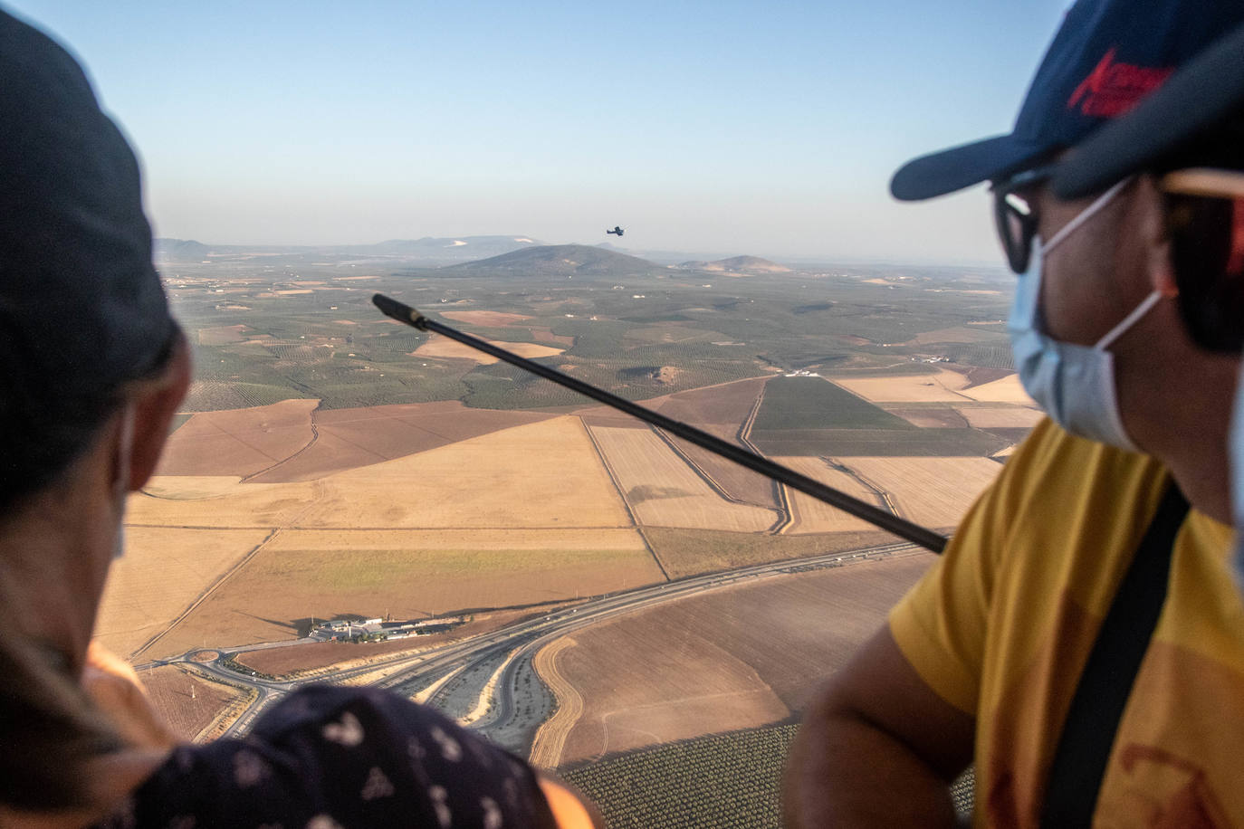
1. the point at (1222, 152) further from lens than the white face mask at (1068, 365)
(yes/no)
No
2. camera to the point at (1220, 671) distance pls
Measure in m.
0.561m, roughly.
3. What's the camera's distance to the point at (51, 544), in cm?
I'd estimate 49.4cm.
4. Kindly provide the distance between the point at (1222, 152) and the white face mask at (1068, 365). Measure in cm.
16.6cm
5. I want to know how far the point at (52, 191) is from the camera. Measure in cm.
Maybe 48.9cm.
